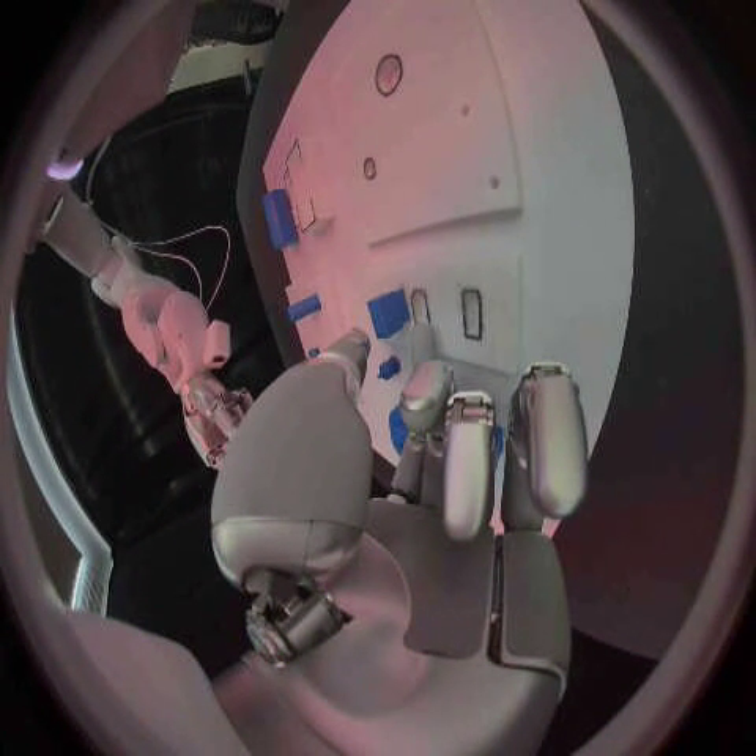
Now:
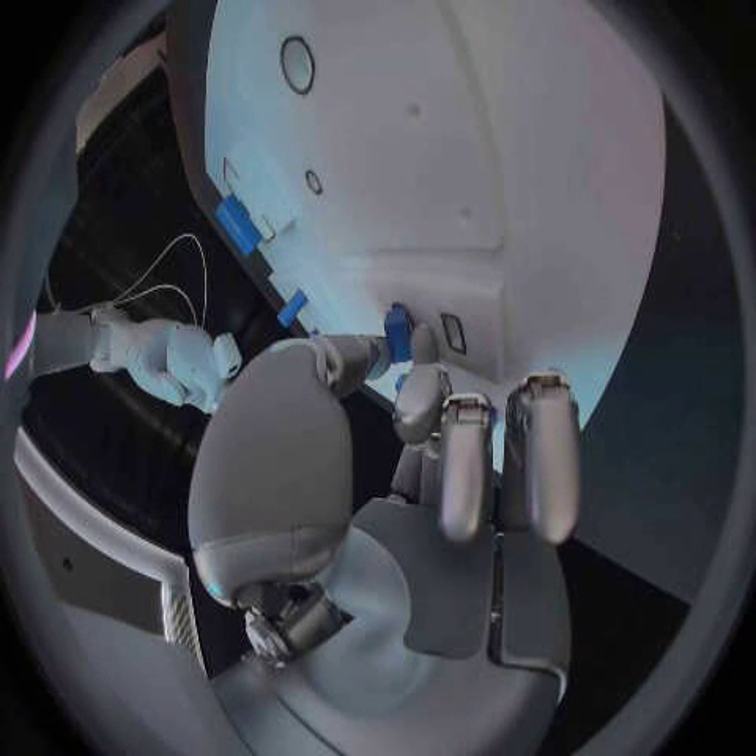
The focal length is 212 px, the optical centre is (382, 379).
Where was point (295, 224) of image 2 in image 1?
[335, 218]
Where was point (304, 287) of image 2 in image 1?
[322, 290]
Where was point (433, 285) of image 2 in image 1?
[458, 259]
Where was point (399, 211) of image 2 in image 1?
[439, 187]
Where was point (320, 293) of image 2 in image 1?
[335, 295]
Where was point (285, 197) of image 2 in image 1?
[336, 188]
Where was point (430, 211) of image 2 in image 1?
[465, 184]
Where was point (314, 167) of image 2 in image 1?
[374, 155]
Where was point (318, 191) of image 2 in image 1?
[372, 176]
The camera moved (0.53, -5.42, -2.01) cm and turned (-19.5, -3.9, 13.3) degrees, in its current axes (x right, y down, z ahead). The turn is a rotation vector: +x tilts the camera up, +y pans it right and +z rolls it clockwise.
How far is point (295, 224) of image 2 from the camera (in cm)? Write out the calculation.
Same point in image 1: (335, 218)
Lens distortion: too large to triangulate
Depth ≈ 14.9 cm
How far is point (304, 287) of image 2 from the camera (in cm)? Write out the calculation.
Same point in image 1: (322, 290)
Lens distortion: too large to triangulate
Depth ≈ 21.3 cm
